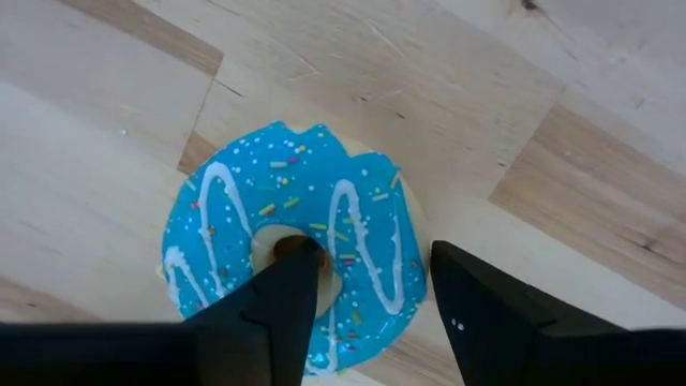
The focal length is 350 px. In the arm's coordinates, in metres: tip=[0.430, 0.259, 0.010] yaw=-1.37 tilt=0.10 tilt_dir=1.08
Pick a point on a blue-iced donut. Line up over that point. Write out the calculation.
Blue-iced donut: at (284, 178)
Where the gripper would land: (376, 253)
Error right in the image ≈ -0.025 m
Error up in the image ≈ 0.028 m
Image right, in the arm's axes = (cos(yaw), sin(yaw)) = (cos(-1.37), sin(-1.37)) = (0.199, -0.980)
Image up, in the arm's axes = (-sin(yaw), cos(yaw)) = (0.980, 0.199)
Move = error right × image right + error up × image up = -0.025 × (0.199, -0.980) + 0.028 × (0.980, 0.199) = (0.022, 0.030) m
Goal = tip + move = (0.430, 0.259) + (0.022, 0.030) = (0.452, 0.289) m
Distance to move = √(0.022² + 0.030²) = 0.037 m
Lined up before the move (within 0.02 m)? 0.037 ≥ 0.02, so no
